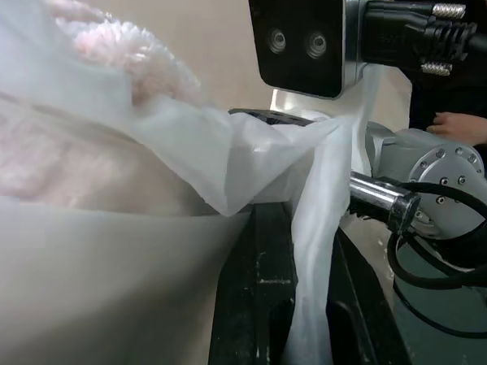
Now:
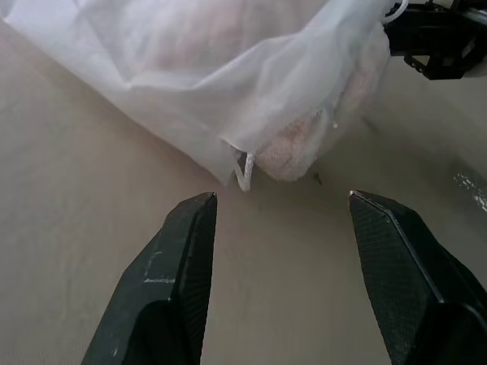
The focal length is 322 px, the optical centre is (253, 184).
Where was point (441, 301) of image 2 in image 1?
on the gripper
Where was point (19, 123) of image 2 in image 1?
out of view
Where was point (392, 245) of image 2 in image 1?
on the gripper
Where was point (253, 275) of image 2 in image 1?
out of view
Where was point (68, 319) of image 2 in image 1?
out of view
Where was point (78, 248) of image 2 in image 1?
out of view
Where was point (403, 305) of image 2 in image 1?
on the gripper
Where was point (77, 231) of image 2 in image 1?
out of view
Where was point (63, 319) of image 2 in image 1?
out of view
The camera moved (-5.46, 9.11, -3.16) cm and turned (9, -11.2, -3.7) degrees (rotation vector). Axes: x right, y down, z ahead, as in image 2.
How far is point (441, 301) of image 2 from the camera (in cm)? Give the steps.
In image 1: it moves with the camera, so can't triangulate
Depth by eye ≈ 5.7 cm
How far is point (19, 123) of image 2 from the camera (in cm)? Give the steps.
In image 1: out of view, so can't triangulate
Depth by eye ≈ 14.4 cm
